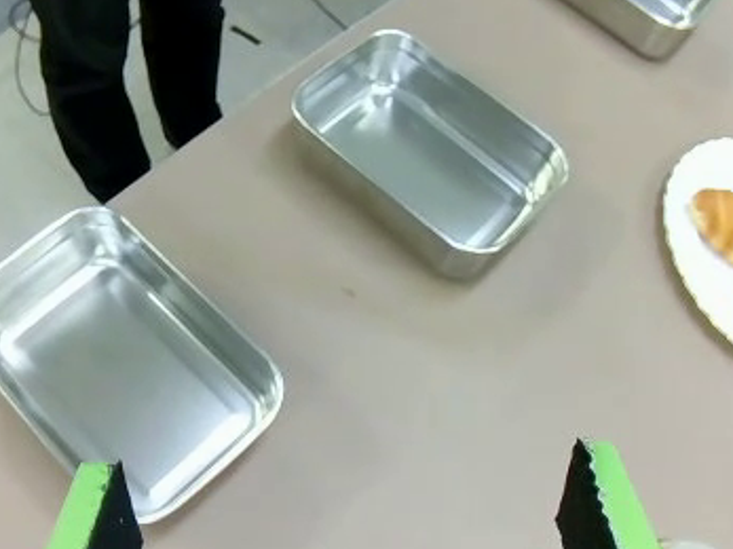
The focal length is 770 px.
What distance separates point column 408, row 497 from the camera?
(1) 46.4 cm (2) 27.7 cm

1

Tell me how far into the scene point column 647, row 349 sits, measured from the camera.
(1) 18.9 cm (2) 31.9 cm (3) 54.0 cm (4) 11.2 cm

3

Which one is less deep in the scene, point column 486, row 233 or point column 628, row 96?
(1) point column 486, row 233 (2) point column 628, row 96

1

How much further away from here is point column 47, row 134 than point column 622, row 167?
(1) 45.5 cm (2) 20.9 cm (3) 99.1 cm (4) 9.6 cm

3

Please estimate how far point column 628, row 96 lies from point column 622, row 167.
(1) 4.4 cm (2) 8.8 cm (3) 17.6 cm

2

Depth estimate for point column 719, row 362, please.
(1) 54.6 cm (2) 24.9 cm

1

